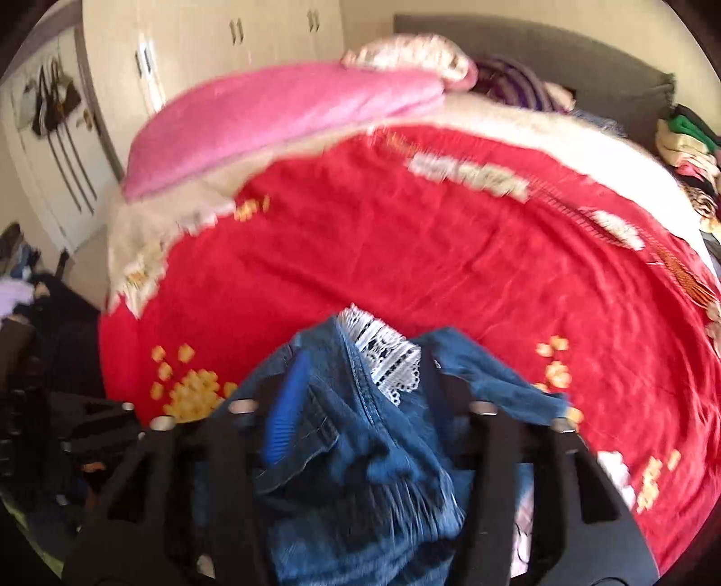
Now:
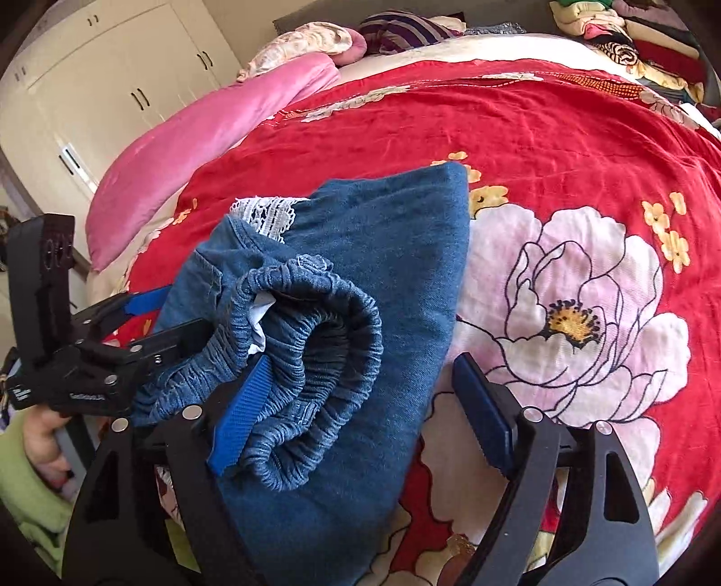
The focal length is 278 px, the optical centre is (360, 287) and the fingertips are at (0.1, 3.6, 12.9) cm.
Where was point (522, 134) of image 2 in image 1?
[612, 335]
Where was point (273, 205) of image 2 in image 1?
[398, 351]
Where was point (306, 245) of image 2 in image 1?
[421, 419]
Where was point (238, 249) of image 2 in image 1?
[361, 419]
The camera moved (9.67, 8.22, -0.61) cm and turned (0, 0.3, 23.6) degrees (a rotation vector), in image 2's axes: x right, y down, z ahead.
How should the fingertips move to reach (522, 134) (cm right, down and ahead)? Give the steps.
In image 1: (612, 335)
Lens distortion: too large to triangulate
Estimated depth ≈ 18.9 cm
Right of the camera ≈ 14.5 cm
Down from the camera ≈ -13.7 cm
Offset = (right, down, depth) - fingertips = (14.5, -13.7, 18.9) - (0.1, 3.6, 12.9) = (14.4, -17.3, 6.0) cm
Between the fingers? no
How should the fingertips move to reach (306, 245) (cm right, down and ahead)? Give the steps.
In image 1: (421, 419)
Lens distortion: too large to triangulate
Estimated depth ≈ 15.5 cm
Right of the camera = (x - centre x) · depth / focal length = (306 - 360) · 15.5 / 278 = -3.0 cm
Down from the camera = (y - centre y) · depth / focal length = (245 - 287) · 15.5 / 278 = -2.3 cm
Offset = (right, down, depth) - fingertips = (-3.0, -2.3, 15.5) - (0.1, 3.6, 12.9) = (-3.1, -5.9, 2.6) cm
Between the fingers? no
